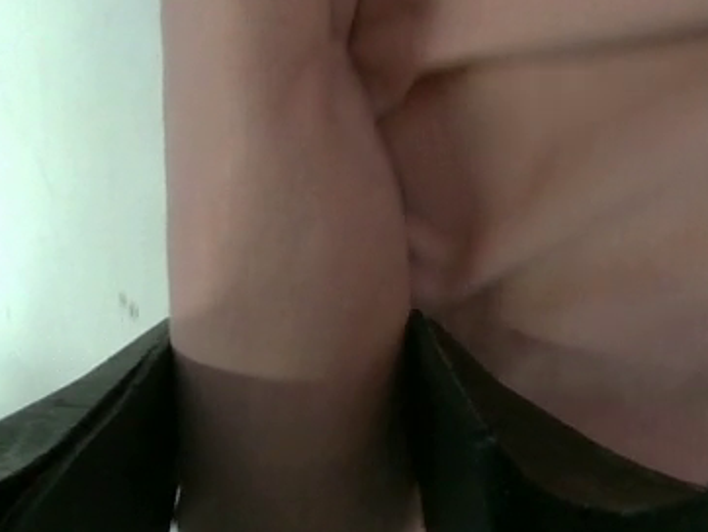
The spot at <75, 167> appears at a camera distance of 22.0 cm.
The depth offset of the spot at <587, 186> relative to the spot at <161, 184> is -7.2 cm.
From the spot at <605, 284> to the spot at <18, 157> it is 18.8 cm.
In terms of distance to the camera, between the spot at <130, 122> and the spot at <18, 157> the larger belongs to the spot at <18, 157>.
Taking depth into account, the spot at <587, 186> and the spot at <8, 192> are 19.5 cm apart.
